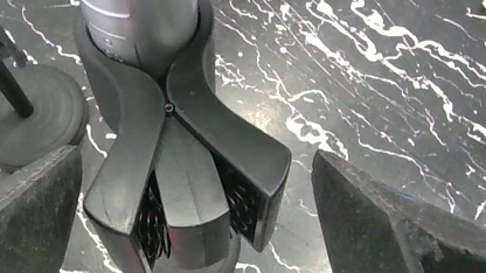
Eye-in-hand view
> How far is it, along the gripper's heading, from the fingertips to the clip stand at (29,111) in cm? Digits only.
19.6
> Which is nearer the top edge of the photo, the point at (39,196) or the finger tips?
the finger tips
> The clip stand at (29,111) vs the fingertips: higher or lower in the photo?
higher
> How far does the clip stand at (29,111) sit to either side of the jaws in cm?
left by 16.5
